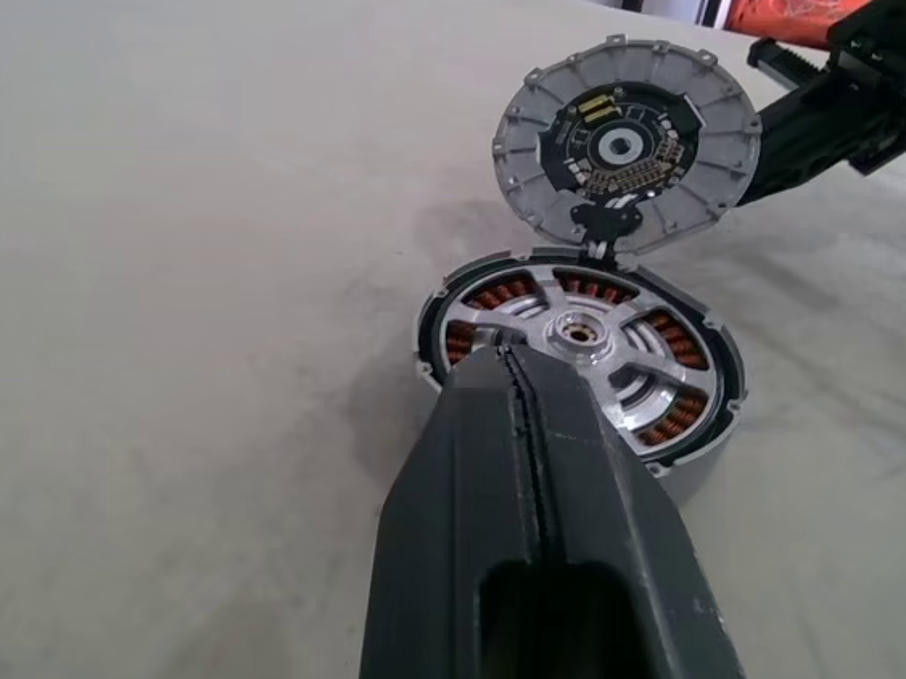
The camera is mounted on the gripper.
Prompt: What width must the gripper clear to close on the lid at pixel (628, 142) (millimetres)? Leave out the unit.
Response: 88

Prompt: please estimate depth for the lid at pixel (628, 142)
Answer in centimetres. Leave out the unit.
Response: 22.4

